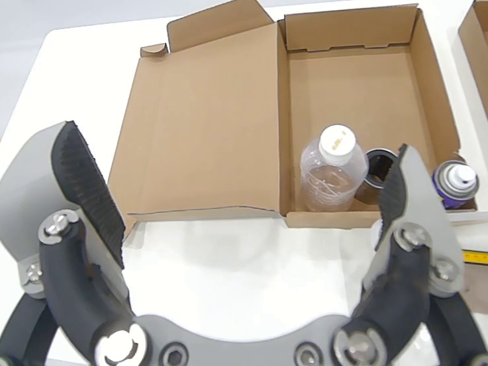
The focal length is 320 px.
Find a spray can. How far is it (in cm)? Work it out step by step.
Position in the image: (455, 183)
Endpoints: (447, 161), (466, 203)
Size in the image = sqrt((466 - 447)**2 + (203 - 161)**2) = 46 px
True size ~ 4.7 cm
Depth = focal length * true size / size in the image = 320 * 4.7 / 46 = 32.7 cm
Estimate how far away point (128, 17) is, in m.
1.901
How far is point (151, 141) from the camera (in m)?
0.498
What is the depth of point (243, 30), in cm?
52.4
